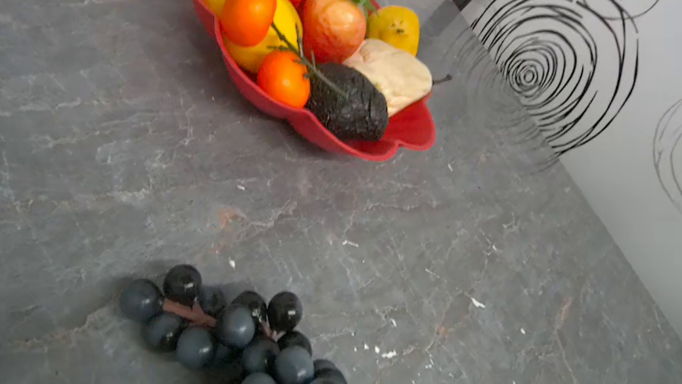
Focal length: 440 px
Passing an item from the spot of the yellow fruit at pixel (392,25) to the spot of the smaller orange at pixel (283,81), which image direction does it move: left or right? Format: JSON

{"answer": "left"}

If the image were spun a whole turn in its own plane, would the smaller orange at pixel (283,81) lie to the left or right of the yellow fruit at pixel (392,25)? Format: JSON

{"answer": "left"}

